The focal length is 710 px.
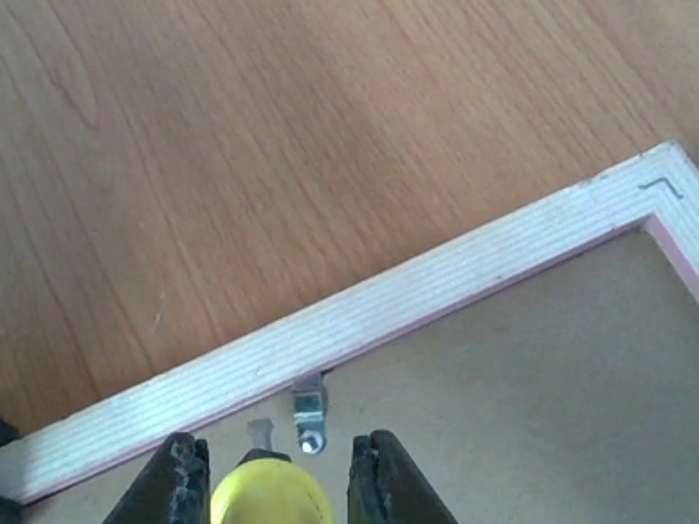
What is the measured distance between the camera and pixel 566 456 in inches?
7.39

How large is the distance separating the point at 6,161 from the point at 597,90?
0.19 metres

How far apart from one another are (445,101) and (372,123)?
2.3 centimetres

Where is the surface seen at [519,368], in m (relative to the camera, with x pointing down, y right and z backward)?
(0.028, 0.044, -0.195)

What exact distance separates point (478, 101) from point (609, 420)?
0.10 m

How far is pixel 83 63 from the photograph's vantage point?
23.6 centimetres

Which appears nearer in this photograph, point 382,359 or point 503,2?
point 382,359

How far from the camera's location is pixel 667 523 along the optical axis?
18.2 cm

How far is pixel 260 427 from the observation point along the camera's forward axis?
193mm

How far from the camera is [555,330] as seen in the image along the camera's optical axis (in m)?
0.20

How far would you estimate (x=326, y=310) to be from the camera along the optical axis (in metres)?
0.20

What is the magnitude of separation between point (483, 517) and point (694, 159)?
0.372 feet

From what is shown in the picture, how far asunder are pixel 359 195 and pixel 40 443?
4.57 inches

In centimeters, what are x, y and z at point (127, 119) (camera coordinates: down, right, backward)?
(-4.8, -7.4, -22.8)

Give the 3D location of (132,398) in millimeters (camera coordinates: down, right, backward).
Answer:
(38, -61, -194)

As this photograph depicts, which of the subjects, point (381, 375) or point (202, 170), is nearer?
point (381, 375)

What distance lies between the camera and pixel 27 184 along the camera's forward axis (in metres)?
0.23

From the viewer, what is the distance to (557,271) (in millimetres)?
201

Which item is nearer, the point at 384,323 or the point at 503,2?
the point at 384,323

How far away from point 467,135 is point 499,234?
3.4cm

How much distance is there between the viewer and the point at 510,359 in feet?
0.64
